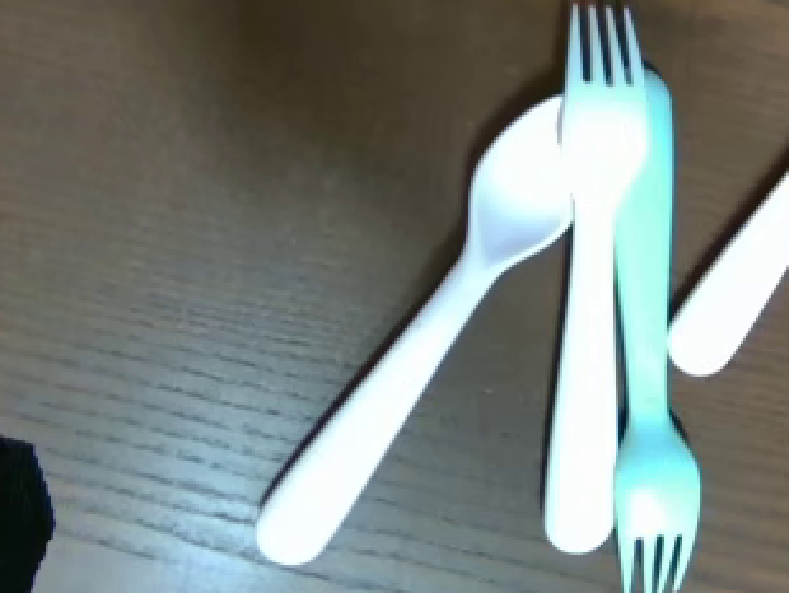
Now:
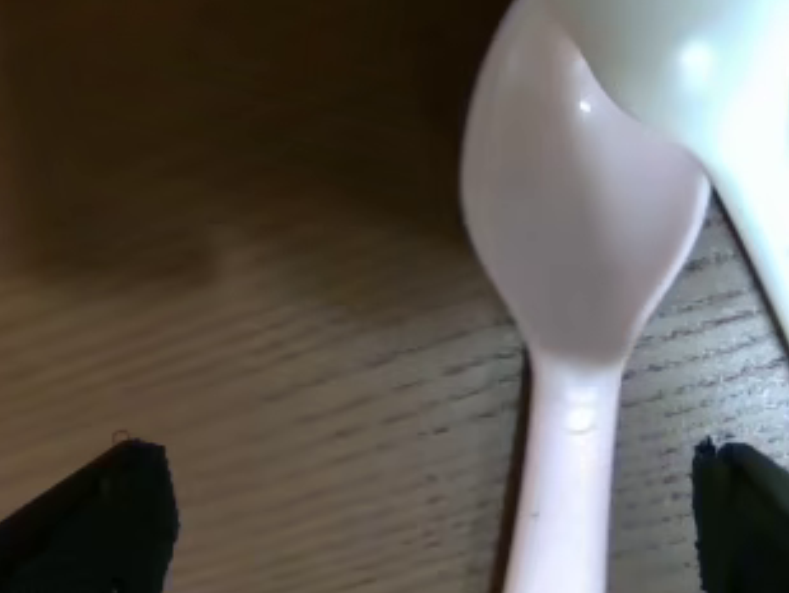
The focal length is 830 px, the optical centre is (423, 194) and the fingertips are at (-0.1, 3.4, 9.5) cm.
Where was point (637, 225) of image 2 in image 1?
[538, 216]
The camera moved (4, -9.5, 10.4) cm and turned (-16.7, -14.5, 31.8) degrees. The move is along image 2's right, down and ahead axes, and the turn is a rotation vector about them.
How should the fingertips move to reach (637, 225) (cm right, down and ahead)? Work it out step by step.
Match in image 1: (538, 216)
Lens distortion: small
Corrected for the turn = (538, 216) rotated by (16.7, 14.5, -31.8) degrees = (688, -162)
Disparity in y = -162 - 225 = -387 px
Pixels from centre = -162 - 194 = -356 px
Depth = (focal length * move down - pixels from centre * move ahead) / disparity = (830 * (-9.5) - (-356) * 10.4) / (-387) = (-7885 - (-3702.4)) / (-387) = -4182.6 / (-387) = 10.8 cm
Right of the camera = (x - centre x) * depth / focal length = (637 - 423) * 10.8 / 830 = 2.8 cm
Down from the camera = (y - centre y) * depth / focal length = (225 - 194) * 10.8 / 830 = 0.4 cm
Offset = (right, down, depth) - fingertips = (2.8, 0.4, 10.8) - (-0.1, 3.4, 9.5) = (2.9, -3.0, 1.3) cm
If I closed now, would that point be between the fingertips? no
